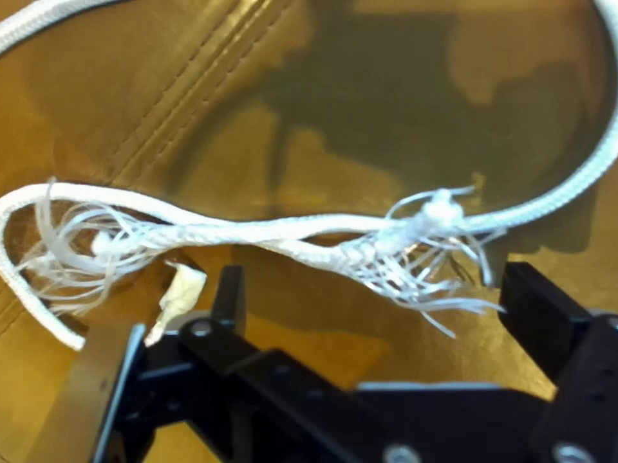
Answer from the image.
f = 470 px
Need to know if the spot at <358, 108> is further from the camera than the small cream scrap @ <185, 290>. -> no
